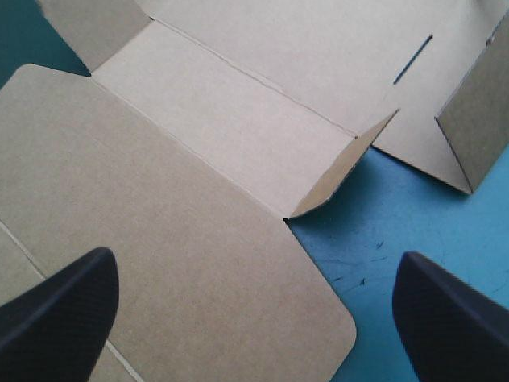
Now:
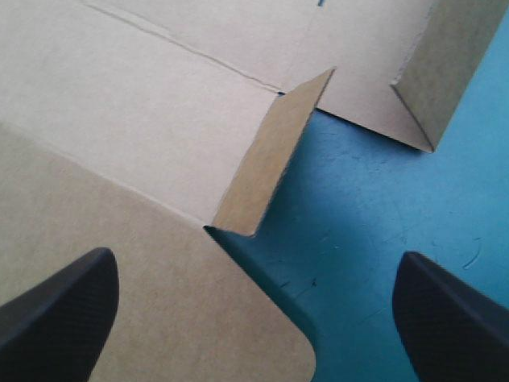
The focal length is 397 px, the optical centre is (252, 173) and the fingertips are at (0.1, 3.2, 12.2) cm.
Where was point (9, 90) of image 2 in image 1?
[167, 109]
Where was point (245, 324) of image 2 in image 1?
[302, 297]
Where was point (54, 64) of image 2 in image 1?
[200, 97]
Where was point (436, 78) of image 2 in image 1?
[471, 127]
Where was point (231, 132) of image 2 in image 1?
[315, 158]
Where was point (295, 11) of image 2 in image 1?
[375, 86]
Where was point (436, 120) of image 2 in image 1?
[473, 162]
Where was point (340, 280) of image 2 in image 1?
[385, 283]
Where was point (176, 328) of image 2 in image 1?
[248, 291]
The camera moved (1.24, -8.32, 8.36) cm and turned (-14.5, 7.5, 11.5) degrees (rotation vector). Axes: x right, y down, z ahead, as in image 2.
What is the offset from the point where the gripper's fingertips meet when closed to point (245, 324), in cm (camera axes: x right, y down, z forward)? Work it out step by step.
Match in image 1: (302, 297)
Lens distortion: small
Corrected for the turn = (302, 297) rotated by (14.5, -7.5, -11.5) degrees = (262, 186)
Shift in y = 186 - 324 = -138 px
Pixels from centre = 186 - 173 = 13 px
Depth = (focal length * move down - pixels from centre * move ahead) / shift = (397 * (-8.32) - 13 * 8.36) / (-138) = (-3303.04 - 108.68) / (-138) = -3411.72 / (-138) = 24.7 cm
Right of the camera = (x - centre x) * depth / focal length = (245 - 252) * 24.7 / 397 = -0.4 cm
Down from the camera = (y - centre y) * depth / focal length = (324 - 173) * 24.7 / 397 = 9.4 cm
From the fingertips = (right, down, depth) - fingertips = (-0.4, 9.4, 24.7) - (0.1, 3.2, 12.2) = (-0.5, 6.2, 12.5) cm
Between the fingers? no
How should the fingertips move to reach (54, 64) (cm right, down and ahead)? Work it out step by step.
Match in image 1: (200, 97)
Lens distortion: small
Corrected for the turn = (200, 97) rotated by (14.5, -7.5, -11.5) degrees = (112, 1)
Shift in y = 1 - 64 = -63 px
Pixels from centre = 1 - 173 = -172 px
Depth = (focal length * move down - pixels from centre * move ahead) / shift = (397 * (-8.32) - (-172) * 8.36) / (-63) = (-3303.04 - (-1437.92)) / (-63) = -1865.12 / (-63) = 29.6 cm
Right of the camera ~ -14.5 cm
Down from the camera ~ -8.0 cm
From the fingertips = (right, down, depth) - fingertips = (-14.5, -8.0, 29.6) - (0.1, 3.2, 12.2) = (-14.6, -11.2, 17.4) cm
Between the fingers? no
